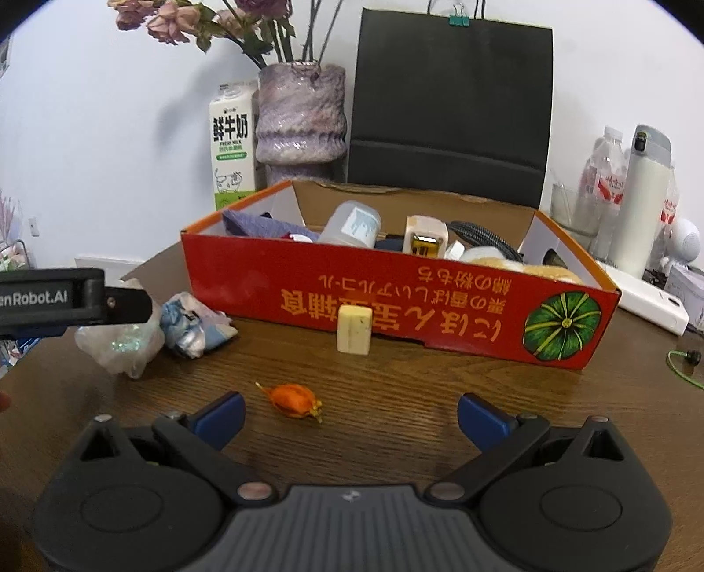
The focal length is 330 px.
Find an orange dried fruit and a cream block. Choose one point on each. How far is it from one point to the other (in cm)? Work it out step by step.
Orange dried fruit: pixel (292, 397), depth ≈ 17.2 cm
Cream block: pixel (353, 329), depth ≈ 21.4 cm
Gap across the image ≈ 4.8 cm
Depth gap = 21.4 − 17.2 = 4.2 cm
Total distance = √(gap across the image² + depth gap²) = √(4.8² + 4.2²) = 6.4 cm
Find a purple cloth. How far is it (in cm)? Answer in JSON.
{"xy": [259, 226], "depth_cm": 27.9}
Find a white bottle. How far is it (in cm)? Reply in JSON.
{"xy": [352, 223], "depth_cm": 24.9}
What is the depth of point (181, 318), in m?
0.22
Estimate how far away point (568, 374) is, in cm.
20.6
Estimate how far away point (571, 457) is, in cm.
6.1
